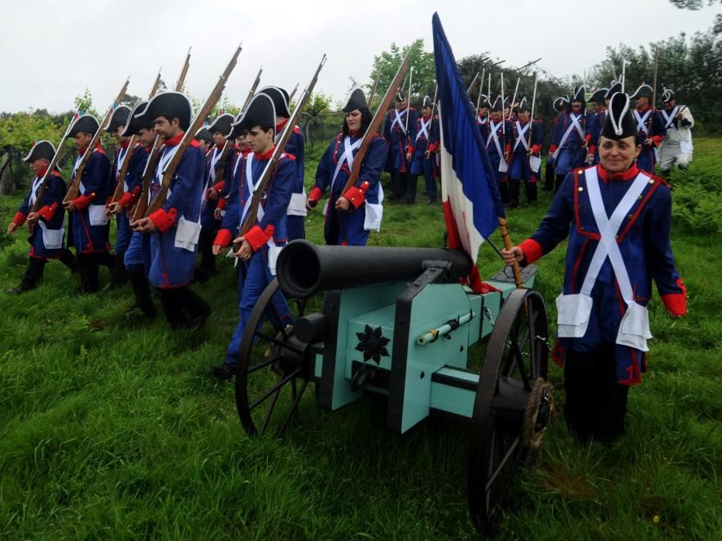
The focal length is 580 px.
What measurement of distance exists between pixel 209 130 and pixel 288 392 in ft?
17.8

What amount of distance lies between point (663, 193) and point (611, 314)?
2.25 feet

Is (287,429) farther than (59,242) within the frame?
No

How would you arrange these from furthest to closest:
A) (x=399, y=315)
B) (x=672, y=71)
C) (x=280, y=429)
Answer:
1. (x=672, y=71)
2. (x=280, y=429)
3. (x=399, y=315)

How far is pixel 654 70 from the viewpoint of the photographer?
368 inches

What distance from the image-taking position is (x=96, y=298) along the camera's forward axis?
6.33 meters

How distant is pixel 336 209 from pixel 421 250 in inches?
100

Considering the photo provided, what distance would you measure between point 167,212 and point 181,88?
232cm

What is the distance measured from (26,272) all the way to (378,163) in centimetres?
443

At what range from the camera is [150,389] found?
395cm

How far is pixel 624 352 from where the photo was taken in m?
3.09

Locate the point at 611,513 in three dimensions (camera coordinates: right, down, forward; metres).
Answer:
(1.16, 1.13, 2.71)

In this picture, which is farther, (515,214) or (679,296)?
(515,214)

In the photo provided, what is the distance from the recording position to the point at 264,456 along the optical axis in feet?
10.0

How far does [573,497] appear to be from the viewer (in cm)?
284

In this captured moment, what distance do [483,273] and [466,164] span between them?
3647mm

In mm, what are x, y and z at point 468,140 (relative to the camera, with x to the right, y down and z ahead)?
(593, -720, 3218)

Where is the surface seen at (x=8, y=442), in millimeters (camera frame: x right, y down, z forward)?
(-1858, 909, 3050)

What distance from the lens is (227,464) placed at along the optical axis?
9.72 feet

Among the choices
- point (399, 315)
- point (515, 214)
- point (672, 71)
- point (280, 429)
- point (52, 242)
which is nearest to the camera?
point (399, 315)

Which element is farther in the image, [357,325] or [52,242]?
[52,242]

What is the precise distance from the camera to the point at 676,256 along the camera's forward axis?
7.10 meters

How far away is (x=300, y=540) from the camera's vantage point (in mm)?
2568
